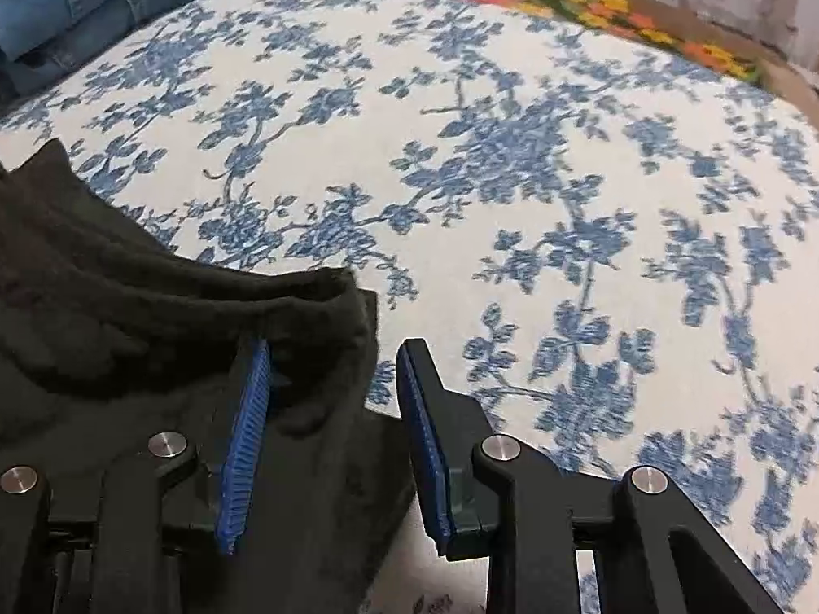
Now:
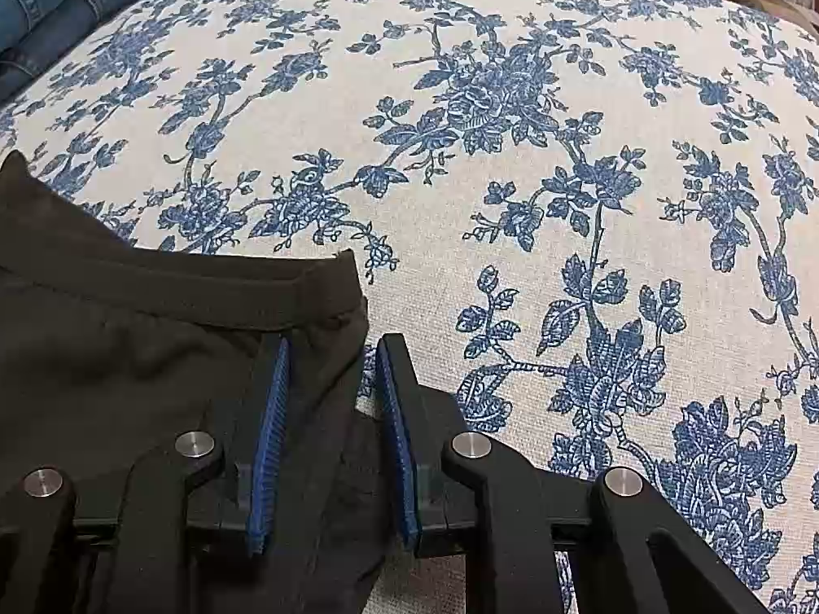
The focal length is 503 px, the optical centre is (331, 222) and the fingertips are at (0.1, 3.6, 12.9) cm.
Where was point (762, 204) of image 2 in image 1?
[733, 271]
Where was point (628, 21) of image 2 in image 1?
[634, 91]
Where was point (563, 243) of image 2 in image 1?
[558, 290]
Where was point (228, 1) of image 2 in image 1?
[265, 24]
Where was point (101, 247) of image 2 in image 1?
[120, 248]
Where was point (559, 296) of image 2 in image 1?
[551, 334]
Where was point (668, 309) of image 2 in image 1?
[642, 353]
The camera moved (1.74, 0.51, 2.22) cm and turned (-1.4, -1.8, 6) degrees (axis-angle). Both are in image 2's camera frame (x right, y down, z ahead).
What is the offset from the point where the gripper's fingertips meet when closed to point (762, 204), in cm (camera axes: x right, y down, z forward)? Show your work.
Same point in image 1: (733, 271)
Lens distortion: too large to triangulate
Estimated depth ~ 13.3 cm
Right of the camera ~ 15.8 cm
Down from the camera ~ -0.7 cm
Offset = (right, down, depth) - fingertips = (15.8, -0.7, 13.3) - (0.1, 3.6, 12.9) = (15.7, -4.3, 0.4) cm
Is that point where the fingertips would close? no
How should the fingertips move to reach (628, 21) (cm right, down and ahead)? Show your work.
Same point in image 1: (634, 91)
Lens distortion: too large to triangulate
Estimated depth ~ 22.1 cm
Right of the camera ~ 16.1 cm
Down from the camera ~ -10.9 cm
Offset = (right, down, depth) - fingertips = (16.1, -10.9, 22.1) - (0.1, 3.6, 12.9) = (16.0, -14.5, 9.2) cm
Is that point where the fingertips would close? no
